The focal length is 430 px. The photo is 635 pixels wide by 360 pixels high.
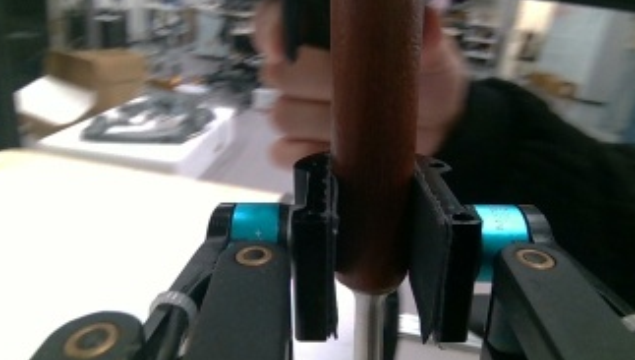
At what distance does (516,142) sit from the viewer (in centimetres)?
23.5

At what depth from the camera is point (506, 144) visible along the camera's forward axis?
0.233 metres

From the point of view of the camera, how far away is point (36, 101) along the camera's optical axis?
2292 mm

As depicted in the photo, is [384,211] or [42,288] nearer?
[384,211]

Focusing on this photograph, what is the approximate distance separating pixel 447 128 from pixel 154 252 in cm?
34.3

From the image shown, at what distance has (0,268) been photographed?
0.397m

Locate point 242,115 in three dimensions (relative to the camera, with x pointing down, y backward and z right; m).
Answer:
(-0.493, -3.236, -0.563)

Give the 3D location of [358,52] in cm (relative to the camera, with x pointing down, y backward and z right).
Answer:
(-2.6, -8.6, 0.8)

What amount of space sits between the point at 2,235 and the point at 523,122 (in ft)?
1.623

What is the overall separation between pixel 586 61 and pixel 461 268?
166.35 inches

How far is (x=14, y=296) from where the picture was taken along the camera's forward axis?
369 mm

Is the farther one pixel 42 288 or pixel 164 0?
pixel 164 0

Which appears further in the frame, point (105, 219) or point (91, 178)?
point (91, 178)

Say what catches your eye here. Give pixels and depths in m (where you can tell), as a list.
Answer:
- thin metal shaft (362, 351)
- brown wooden handle (374, 111): 0.089 m

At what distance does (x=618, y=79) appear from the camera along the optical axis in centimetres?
336.3

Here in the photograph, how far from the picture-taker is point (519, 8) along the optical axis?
3690 mm

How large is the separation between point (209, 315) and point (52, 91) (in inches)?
113.34

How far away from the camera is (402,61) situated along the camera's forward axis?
87mm
